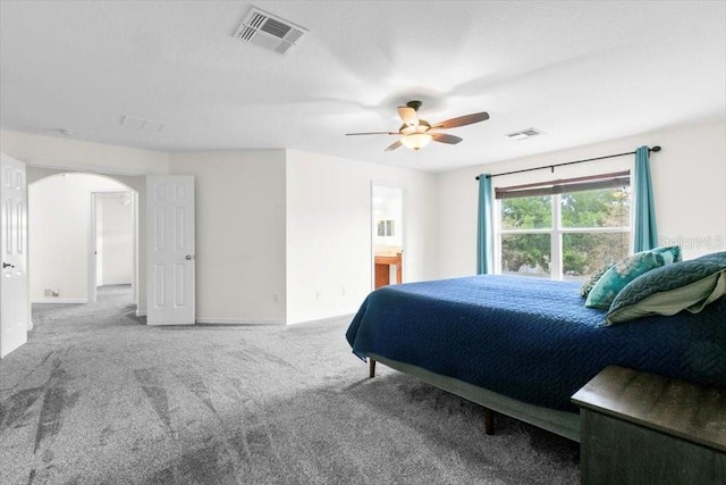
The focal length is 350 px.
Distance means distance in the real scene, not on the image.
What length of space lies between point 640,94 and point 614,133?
3.88ft

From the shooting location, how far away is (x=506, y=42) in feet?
7.13

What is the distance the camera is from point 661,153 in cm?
397

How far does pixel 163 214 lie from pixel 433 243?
4362 millimetres

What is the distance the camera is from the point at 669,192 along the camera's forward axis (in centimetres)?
393

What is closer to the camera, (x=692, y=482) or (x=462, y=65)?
(x=692, y=482)

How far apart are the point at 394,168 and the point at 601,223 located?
10.0ft

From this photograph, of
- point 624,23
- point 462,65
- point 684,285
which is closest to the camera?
point 684,285

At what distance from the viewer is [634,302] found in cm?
149

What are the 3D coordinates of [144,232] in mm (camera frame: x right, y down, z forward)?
(-3219, -151, 5168)

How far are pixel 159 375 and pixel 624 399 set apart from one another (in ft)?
10.1

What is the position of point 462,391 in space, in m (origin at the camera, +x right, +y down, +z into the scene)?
(0.59, 0.88, 2.08)

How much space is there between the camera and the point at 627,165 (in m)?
4.26

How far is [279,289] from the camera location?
15.2ft

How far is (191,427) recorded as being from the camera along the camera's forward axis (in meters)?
2.05

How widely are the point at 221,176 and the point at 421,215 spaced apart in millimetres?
3354

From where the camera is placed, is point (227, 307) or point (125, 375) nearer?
point (125, 375)

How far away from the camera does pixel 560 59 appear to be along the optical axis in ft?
7.86

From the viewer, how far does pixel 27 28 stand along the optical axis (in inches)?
78.8

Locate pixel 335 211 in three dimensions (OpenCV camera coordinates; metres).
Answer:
(-0.41, -0.45, 5.17)

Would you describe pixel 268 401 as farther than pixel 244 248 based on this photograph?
No

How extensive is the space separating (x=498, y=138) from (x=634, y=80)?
157 centimetres

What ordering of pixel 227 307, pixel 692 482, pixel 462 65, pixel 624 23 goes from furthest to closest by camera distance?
1. pixel 227 307
2. pixel 462 65
3. pixel 624 23
4. pixel 692 482
